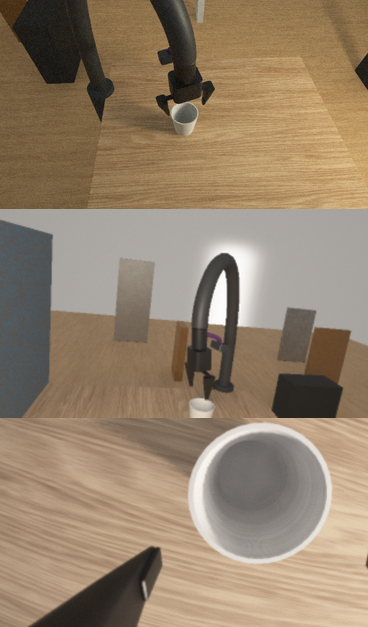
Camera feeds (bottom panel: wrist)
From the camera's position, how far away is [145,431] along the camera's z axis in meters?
0.247

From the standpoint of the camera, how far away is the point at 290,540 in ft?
0.611

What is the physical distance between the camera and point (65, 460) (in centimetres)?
26.2

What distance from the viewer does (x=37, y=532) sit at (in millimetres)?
289

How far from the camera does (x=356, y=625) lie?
285mm

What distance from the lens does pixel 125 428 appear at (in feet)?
0.813

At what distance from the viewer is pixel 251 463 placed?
0.241 m
